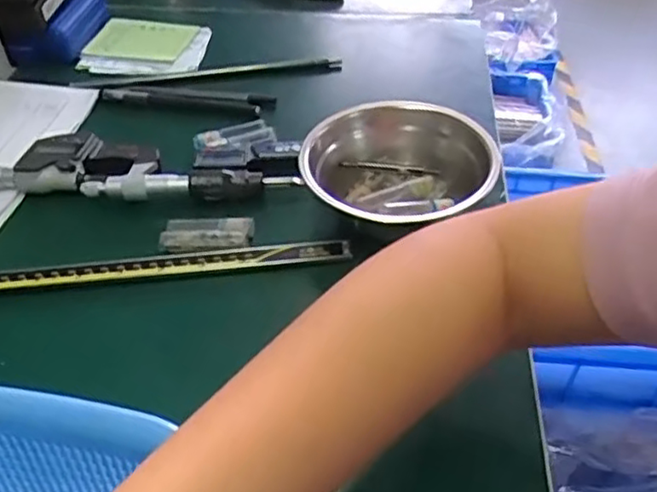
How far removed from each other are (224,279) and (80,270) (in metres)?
0.090

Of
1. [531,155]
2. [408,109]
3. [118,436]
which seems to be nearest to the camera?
[118,436]

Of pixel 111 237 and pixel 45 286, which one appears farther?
pixel 111 237

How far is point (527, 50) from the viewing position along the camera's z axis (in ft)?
5.633

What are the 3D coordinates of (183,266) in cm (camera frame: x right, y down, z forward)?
(-9.1, 1.3, 42.4)

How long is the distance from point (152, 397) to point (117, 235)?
0.466ft

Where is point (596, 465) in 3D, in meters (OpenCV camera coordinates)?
(0.291, 0.239, 0.700)

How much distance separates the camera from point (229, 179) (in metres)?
0.467

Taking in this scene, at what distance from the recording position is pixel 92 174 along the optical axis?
1.573 ft

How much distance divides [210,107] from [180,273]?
0.622 feet

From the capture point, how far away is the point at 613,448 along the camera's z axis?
2.250 ft

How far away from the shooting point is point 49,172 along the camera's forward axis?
0.473 m

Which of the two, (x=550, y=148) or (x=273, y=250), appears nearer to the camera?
(x=273, y=250)

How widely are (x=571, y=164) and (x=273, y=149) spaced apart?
1.174 meters

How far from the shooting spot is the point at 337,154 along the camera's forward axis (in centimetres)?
45.8

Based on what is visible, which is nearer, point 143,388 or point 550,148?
point 143,388

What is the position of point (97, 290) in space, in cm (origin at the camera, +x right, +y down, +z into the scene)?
(-14.3, 2.8, 41.9)

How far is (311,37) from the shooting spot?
0.654 meters

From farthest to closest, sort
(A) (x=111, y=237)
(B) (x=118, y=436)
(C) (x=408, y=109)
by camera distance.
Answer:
(A) (x=111, y=237)
(C) (x=408, y=109)
(B) (x=118, y=436)

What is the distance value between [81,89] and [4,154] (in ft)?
0.297

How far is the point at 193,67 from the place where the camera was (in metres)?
0.595

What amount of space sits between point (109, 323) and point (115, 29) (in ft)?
1.124

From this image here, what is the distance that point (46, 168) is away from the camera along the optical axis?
474 millimetres
